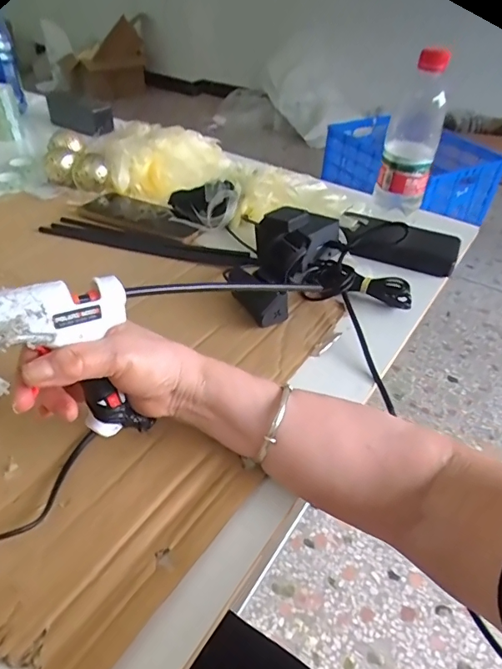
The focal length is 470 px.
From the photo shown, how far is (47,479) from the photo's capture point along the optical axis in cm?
33.6

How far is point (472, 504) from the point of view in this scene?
289 millimetres

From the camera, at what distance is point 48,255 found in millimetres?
569

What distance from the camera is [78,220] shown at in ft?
2.057

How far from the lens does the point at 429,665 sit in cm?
92.6

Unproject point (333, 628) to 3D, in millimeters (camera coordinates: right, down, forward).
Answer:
(171, 611, 973)

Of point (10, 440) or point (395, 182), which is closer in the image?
point (10, 440)

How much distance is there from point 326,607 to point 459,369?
93.1cm

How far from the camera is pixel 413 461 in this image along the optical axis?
1.018 ft

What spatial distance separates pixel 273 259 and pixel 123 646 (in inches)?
13.59

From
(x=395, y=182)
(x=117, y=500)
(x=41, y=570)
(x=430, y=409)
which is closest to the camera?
(x=41, y=570)

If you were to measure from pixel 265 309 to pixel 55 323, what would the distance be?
21.6 centimetres

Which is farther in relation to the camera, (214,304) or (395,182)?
(395,182)

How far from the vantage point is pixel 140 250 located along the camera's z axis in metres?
0.586

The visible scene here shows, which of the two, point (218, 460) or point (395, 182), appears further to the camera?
point (395, 182)

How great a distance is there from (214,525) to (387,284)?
1.064 feet

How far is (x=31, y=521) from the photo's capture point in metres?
0.306

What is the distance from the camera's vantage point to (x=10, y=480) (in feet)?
1.100

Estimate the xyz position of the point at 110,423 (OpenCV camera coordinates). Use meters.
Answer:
(-0.096, 0.061, 0.320)

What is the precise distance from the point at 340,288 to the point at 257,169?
387 mm

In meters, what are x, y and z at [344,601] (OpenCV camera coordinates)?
(0.202, 0.575, 1.008)

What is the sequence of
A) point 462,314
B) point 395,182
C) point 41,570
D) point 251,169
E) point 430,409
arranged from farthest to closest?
1. point 462,314
2. point 430,409
3. point 251,169
4. point 395,182
5. point 41,570

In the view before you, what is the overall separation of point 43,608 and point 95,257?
15.68 inches
